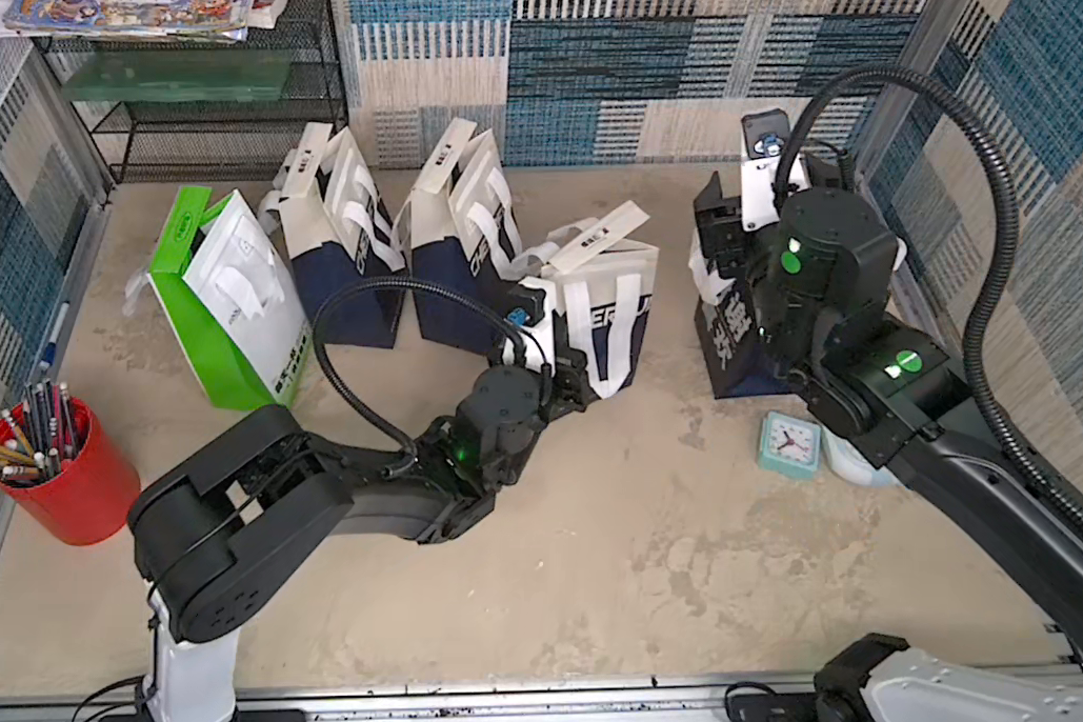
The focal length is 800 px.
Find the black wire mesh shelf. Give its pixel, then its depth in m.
(149, 141), 1.216 m
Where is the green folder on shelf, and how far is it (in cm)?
(116, 75), 100.2 cm
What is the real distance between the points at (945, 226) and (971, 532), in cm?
72.9
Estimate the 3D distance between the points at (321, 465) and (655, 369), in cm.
60.3
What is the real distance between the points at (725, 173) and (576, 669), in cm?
77.0
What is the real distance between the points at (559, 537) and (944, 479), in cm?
47.5
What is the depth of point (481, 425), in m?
0.659
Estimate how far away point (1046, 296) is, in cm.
90.2
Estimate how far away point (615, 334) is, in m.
0.843
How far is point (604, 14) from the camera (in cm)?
107.2
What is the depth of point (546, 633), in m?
0.822
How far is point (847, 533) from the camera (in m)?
0.881
